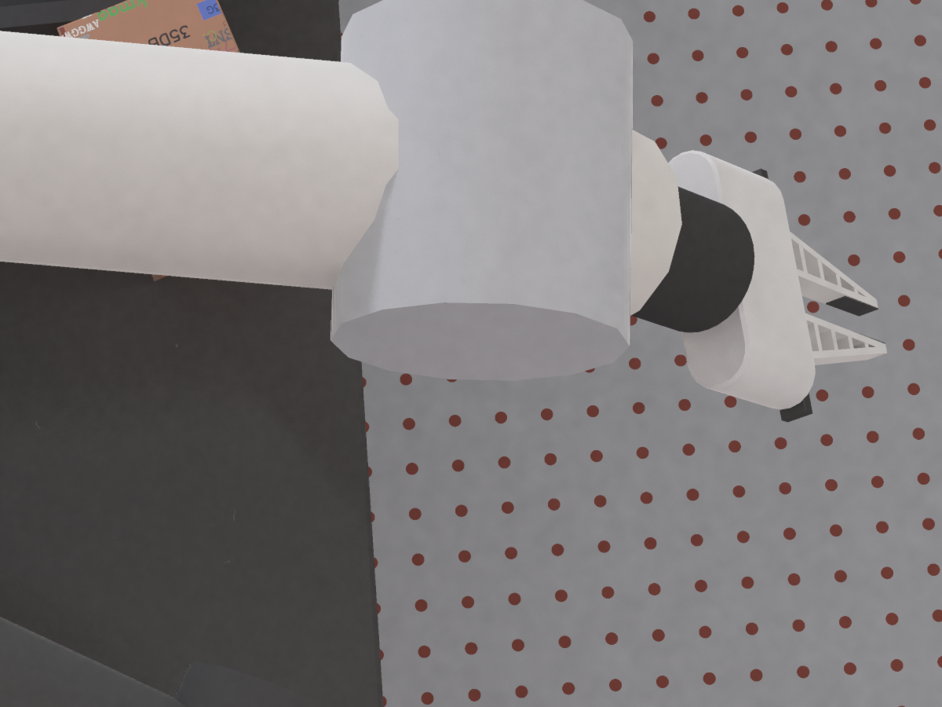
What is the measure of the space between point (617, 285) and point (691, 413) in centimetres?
134.9

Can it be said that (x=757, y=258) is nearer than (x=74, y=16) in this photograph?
Yes

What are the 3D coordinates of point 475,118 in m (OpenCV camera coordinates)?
(0.002, -0.084, 1.131)

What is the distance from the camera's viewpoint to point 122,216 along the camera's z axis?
1135 millimetres

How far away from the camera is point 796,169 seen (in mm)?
2538

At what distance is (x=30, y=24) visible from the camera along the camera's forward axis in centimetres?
149.7

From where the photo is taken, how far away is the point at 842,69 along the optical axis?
256.0 centimetres

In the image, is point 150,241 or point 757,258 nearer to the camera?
point 150,241

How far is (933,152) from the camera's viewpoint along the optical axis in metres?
2.54

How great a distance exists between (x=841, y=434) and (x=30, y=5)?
1125mm

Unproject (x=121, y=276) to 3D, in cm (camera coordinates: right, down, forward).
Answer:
(-17.5, -3.8, 159.0)

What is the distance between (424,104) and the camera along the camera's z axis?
3.730 ft

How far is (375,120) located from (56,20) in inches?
15.73

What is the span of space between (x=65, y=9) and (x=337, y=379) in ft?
0.75

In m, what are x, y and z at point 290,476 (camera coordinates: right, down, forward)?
(-0.089, 0.060, 1.563)

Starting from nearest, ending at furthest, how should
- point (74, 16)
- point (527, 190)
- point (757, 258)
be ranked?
point (527, 190) < point (757, 258) < point (74, 16)

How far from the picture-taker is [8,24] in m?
1.50

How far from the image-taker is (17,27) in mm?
1498

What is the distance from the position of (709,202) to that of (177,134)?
0.24m

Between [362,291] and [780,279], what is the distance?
0.807ft

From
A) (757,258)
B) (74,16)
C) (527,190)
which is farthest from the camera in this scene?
(74,16)

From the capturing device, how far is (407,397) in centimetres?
249.0
